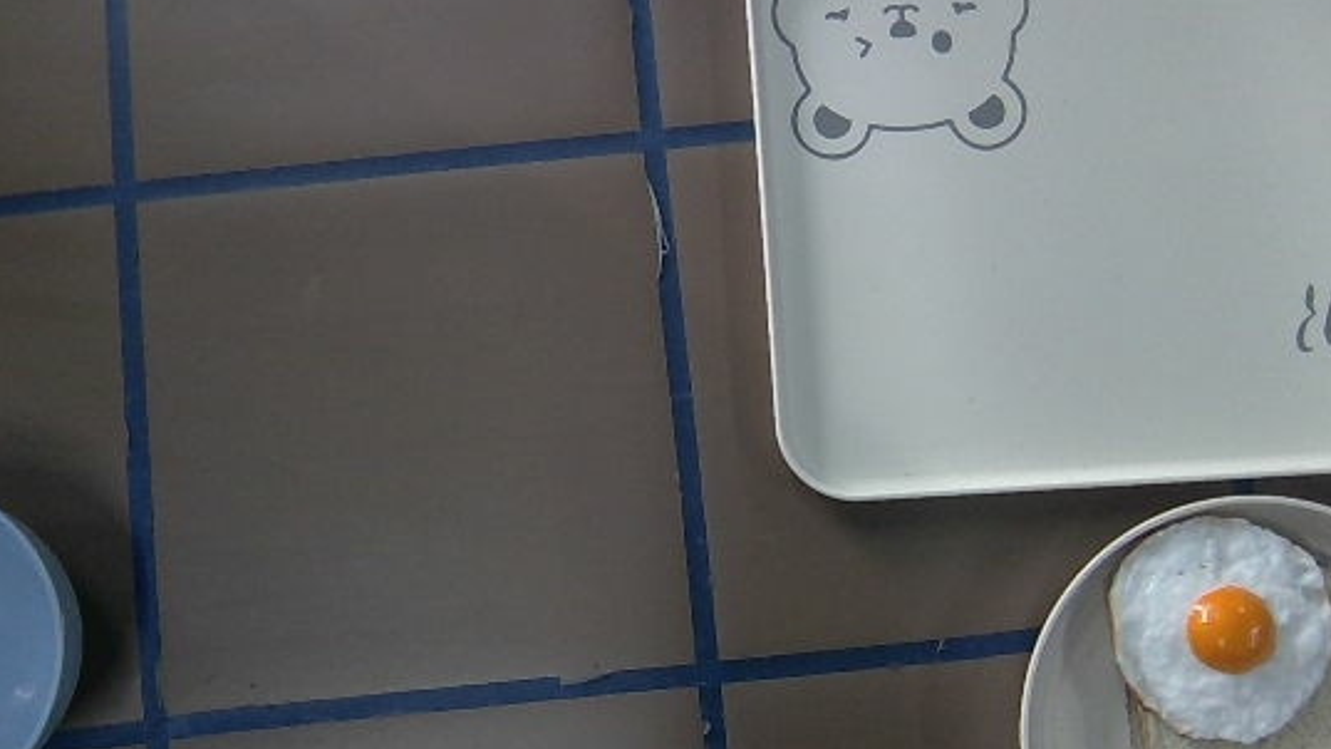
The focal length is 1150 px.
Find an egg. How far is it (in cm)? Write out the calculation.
Location: (1225, 618)
Edges: (1115, 576), (1319, 678)
Apparent span = √((1319 - 1115)² + (678 - 576)²) = 228 px
Real span ≈ 9.1 cm
Depth = focal length · real span / apparent span = 1150 · 9.1 / 228 = 45.9 cm
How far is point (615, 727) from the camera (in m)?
0.496
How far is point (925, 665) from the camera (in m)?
0.496
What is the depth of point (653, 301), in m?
0.512
